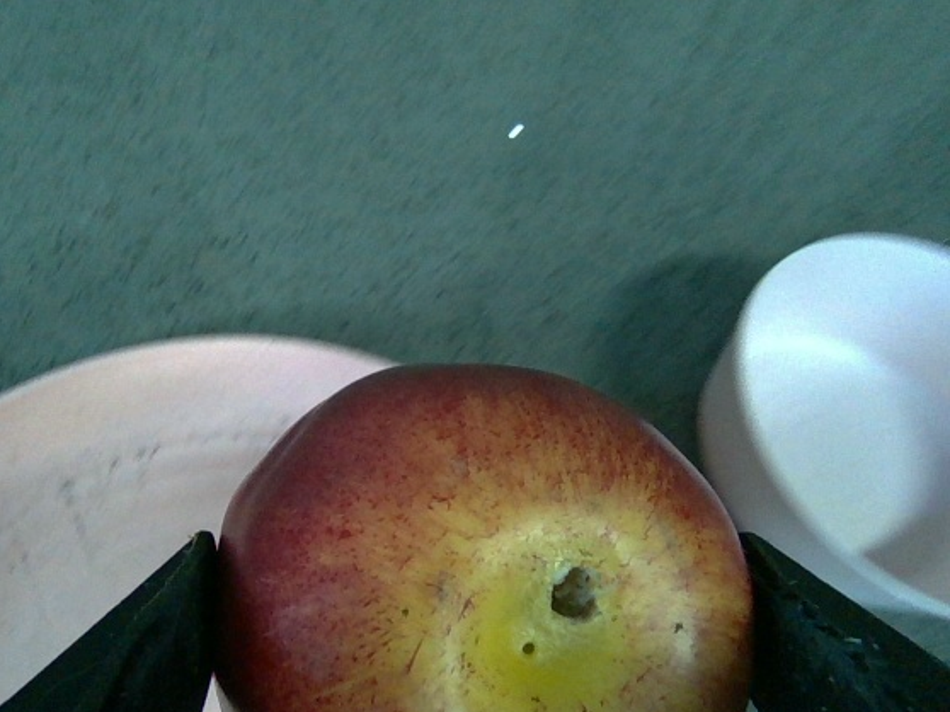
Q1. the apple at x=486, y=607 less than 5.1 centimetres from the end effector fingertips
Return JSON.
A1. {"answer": true}

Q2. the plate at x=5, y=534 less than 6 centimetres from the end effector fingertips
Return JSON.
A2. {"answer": false}

